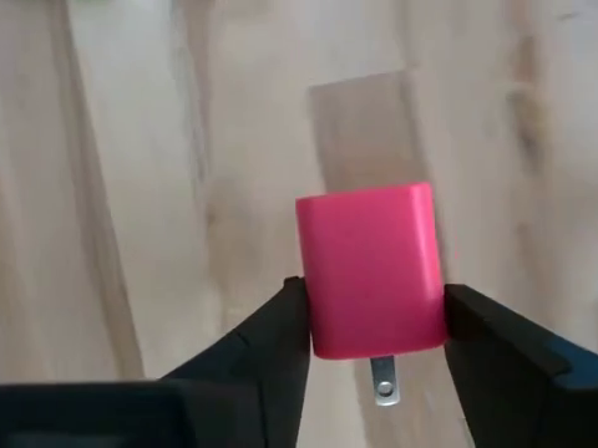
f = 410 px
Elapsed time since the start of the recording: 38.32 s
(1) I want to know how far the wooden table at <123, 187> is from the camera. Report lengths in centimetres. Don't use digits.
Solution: Seventeen centimetres
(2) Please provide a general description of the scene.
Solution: A dark gripper holds a bright pink, block-shaped object above a pale wooden surface with visible grain. A small metallic piece with a round hole appears just below the object. The background is somewhat blurred.
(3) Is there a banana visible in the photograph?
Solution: No, there is no banana visible in the photograph.
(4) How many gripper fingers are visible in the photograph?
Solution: Two gripper fingers are visible.
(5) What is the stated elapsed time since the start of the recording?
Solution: 38.32 seconds
